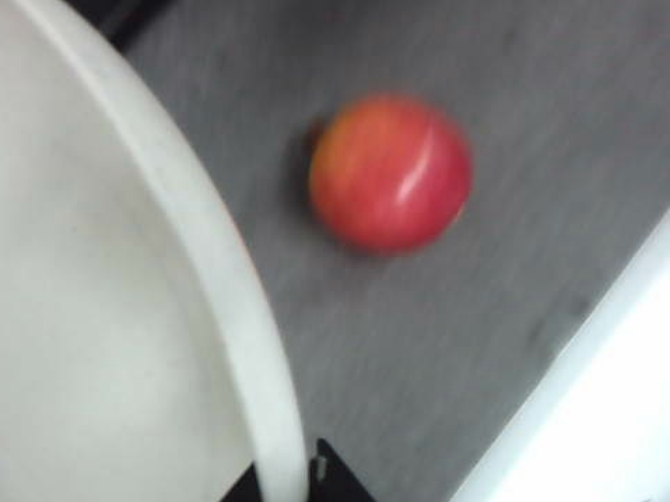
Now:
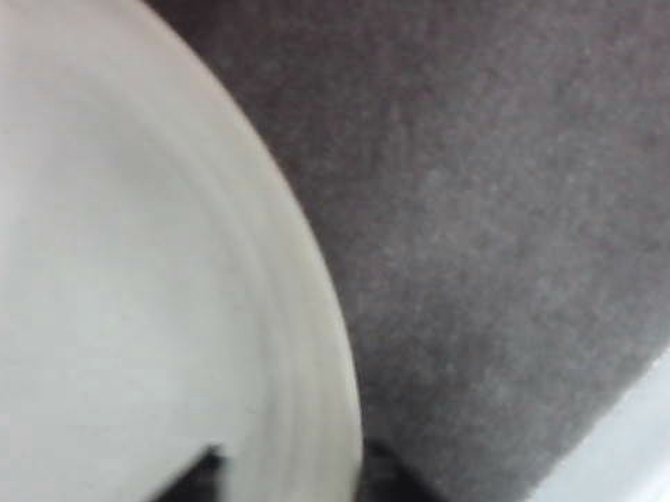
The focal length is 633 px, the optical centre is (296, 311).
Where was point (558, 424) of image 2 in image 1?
[486, 430]
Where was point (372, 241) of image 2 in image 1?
[423, 358]
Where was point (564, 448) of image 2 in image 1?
[488, 440]
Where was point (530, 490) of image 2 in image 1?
[476, 458]
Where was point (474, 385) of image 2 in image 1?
[457, 414]
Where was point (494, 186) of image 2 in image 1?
[464, 343]
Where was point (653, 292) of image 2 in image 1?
[515, 382]
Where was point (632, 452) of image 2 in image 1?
[511, 442]
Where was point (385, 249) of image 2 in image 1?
[427, 361]
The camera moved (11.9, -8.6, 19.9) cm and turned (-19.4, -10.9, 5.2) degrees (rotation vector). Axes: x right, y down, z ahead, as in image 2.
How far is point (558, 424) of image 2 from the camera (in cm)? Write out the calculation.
Same point in image 1: (486, 430)
Lens distortion: small
With the camera's turn undone = (486, 430) rotated by (19.4, 10.9, -5.2) degrees = (628, 189)
Shift in y = 189 - 424 = -235 px
Pixels from centre = 189 - 311 = -122 px
Depth = (focal length · move down - pixels from centre · move ahead) / shift = (633 · (-8.6) - (-122) · 19.9) / (-235) = (-5443.8 - (-2427.8)) / (-235) = -3016 / (-235) = 12.8 cm
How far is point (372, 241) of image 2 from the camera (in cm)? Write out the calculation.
Same point in image 1: (423, 358)
Lens distortion: small
With the camera's turn undone = (423, 358) rotated by (19.4, 10.9, -5.2) degrees = (557, 116)
Shift in x = 557 - 372 = 185 px
Pixels from centre = 557 - 296 = 261 px
Depth = (focal length · move right - pixels from centre · move ahead) / shift = (633 · 11.9 - 261 · 19.9) / 185 = (7532.7 - 5193.9) / 185 = 2338.8 / 185 = 12.6 cm
